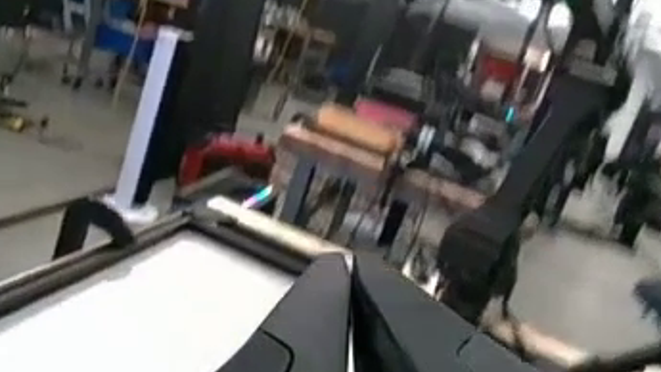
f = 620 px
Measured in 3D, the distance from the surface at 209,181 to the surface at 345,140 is 1.7 feet.
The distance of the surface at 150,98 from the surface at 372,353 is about 10.4 feet.
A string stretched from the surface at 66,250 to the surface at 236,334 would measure 0.8 feet.
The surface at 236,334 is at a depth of 2.0 feet.
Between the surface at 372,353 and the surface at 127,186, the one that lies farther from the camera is the surface at 127,186.
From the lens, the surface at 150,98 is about 10.1 feet away.
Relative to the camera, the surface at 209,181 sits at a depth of 7.3 feet.
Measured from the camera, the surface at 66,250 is 2.3 feet away.
